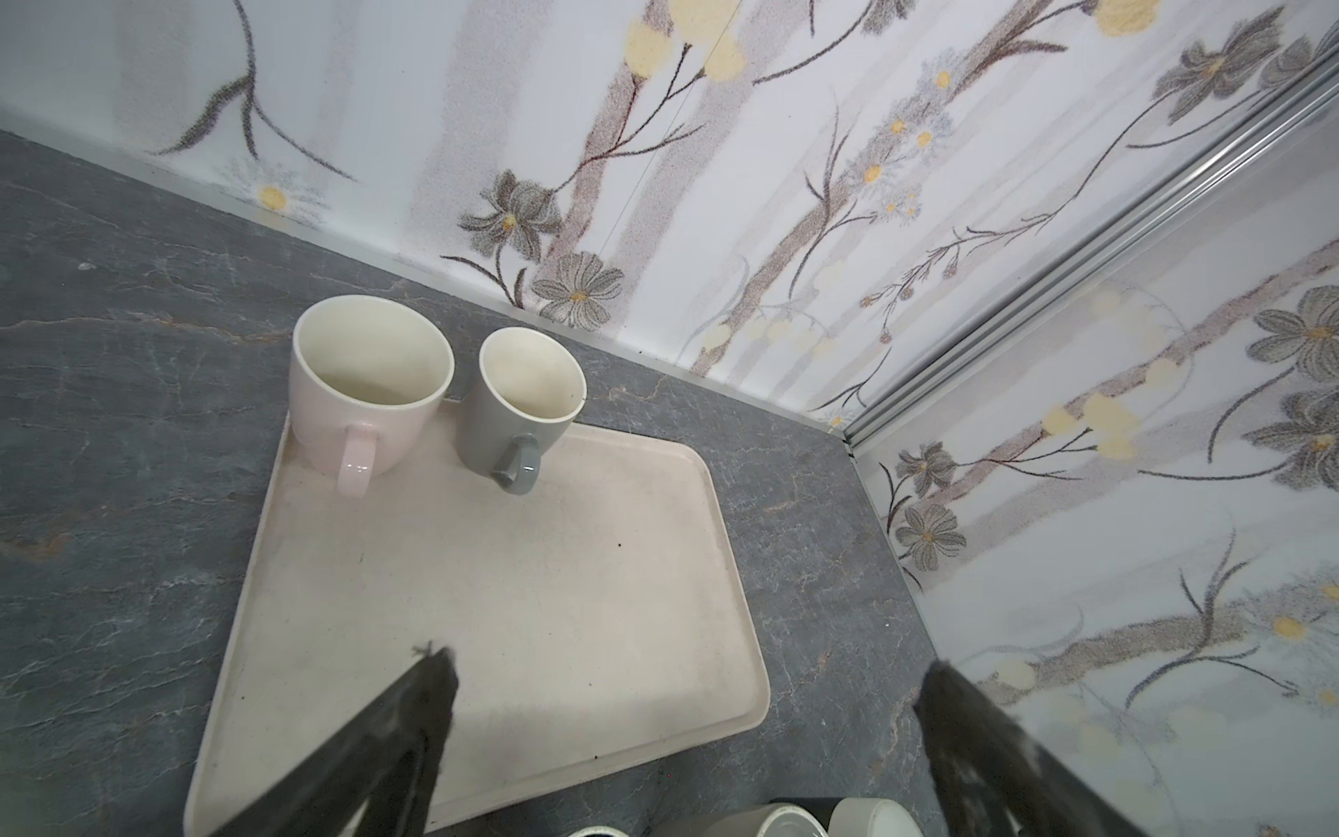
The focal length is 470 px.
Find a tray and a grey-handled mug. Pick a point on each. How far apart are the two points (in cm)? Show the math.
Tray: at (579, 591), depth ≈ 37.1 cm
Grey-handled mug: at (495, 443), depth ≈ 33.1 cm
Gap in the image plane ≈ 12.3 cm
Depth gap = 37.1 - 33.1 = 4.0 cm
Distance = sqrt(gap in the image plane^2 + depth gap^2) = sqrt(12.3^2 + 4.0^2) = 12.9 cm
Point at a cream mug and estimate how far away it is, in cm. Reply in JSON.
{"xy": [374, 361], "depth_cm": 30.8}
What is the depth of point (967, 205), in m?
0.59
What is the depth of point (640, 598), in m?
0.40
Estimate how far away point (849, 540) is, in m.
0.66
